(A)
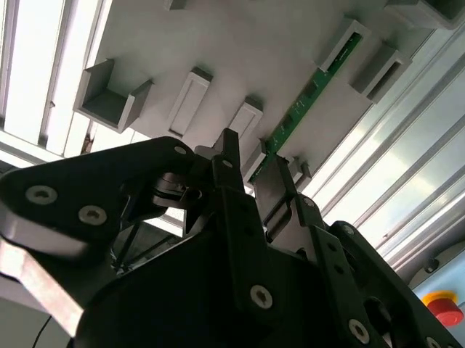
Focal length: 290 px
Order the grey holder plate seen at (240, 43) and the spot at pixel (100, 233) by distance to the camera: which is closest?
The spot at pixel (100, 233)
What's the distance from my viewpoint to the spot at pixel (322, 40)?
8 inches
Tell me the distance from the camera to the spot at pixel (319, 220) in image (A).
5 inches
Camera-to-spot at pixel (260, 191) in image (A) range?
6 inches
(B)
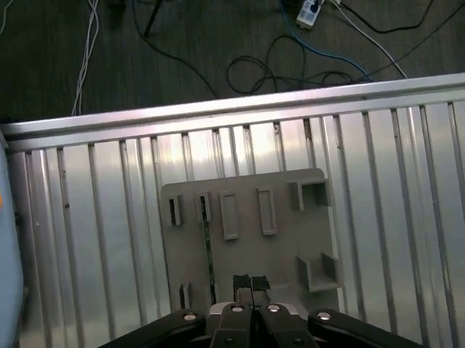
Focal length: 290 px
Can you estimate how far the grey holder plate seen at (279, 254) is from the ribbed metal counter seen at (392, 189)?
7 inches
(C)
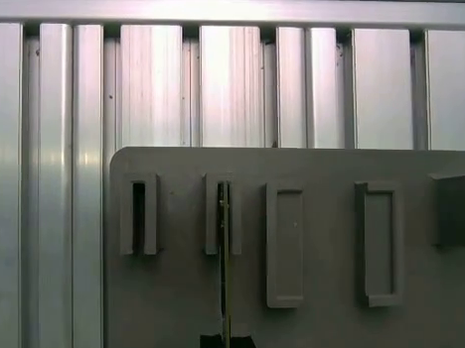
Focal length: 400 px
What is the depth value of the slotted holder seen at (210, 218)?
7 inches
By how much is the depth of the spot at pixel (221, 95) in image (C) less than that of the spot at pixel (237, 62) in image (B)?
40 inches
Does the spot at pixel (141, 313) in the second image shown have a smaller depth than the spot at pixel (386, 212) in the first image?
No
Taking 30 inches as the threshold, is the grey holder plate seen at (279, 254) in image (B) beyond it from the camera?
No
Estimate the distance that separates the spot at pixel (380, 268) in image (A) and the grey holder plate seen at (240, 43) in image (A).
7 inches
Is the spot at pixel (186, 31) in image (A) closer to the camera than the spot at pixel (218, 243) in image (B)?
Yes
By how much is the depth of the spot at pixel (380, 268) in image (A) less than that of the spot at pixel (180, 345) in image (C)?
3 inches
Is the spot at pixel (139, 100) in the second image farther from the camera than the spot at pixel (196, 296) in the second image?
Yes
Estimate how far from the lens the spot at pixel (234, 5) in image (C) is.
8 inches
